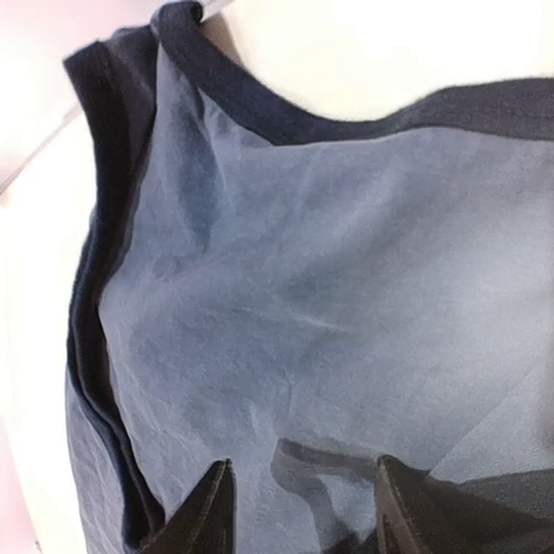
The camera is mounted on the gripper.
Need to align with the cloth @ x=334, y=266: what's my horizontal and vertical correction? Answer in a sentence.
Jog 7 mm to the right and 48 mm up.
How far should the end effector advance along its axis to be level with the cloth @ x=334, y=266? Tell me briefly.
Roughly 28 mm.
